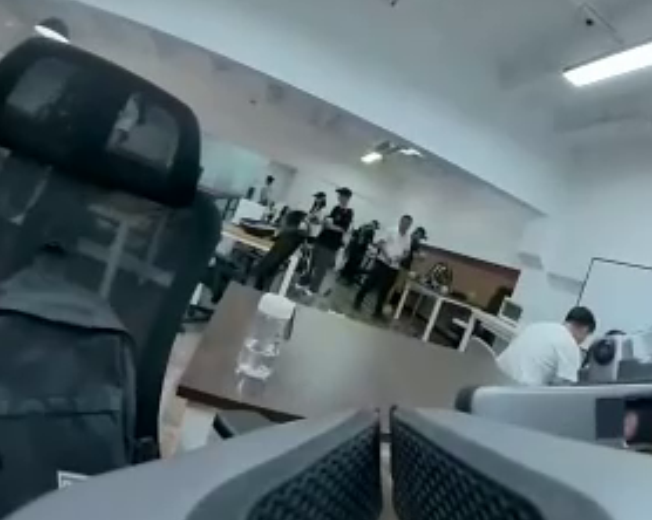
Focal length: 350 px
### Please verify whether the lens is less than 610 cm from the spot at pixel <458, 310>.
Yes

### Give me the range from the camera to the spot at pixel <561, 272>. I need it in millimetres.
About 3418 mm.

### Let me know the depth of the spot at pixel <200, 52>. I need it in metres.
The spot at pixel <200, 52> sits about 2.944 m away.

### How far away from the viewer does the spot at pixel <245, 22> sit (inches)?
Approximately 112.7 in.

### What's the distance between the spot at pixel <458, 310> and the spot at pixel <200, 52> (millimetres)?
Looks like 4312 mm.

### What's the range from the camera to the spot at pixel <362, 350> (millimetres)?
Around 1066 mm.

